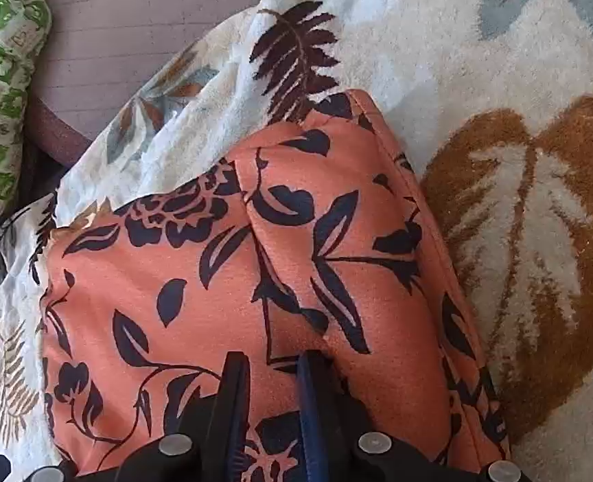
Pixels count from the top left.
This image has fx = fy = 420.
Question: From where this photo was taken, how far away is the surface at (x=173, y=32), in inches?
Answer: It's roughly 15.2 inches from the lens.

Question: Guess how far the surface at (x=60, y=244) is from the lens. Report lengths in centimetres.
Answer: 20.8 centimetres, roughly.

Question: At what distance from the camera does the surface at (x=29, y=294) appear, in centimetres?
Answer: 43.7 centimetres from the camera.

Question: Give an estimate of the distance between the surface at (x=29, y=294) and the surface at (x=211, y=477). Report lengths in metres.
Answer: The distance is about 0.479 metres.

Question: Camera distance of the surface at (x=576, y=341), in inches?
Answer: Roughly 4.3 inches.

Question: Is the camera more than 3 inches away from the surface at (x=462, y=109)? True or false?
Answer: true

